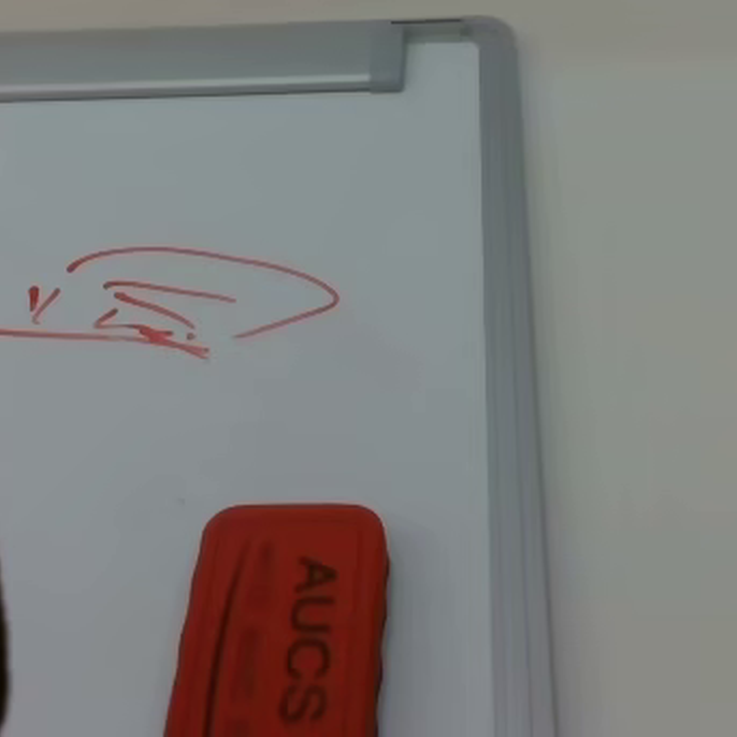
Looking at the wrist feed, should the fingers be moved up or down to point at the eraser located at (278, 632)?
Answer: down
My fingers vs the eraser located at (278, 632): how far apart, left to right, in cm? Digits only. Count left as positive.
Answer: 4.0
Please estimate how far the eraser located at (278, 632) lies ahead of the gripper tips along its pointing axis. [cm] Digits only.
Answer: 20.9
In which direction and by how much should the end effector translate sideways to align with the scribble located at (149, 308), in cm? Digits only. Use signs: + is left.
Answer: 9.6
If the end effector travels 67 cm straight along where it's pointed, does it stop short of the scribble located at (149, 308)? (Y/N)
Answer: N
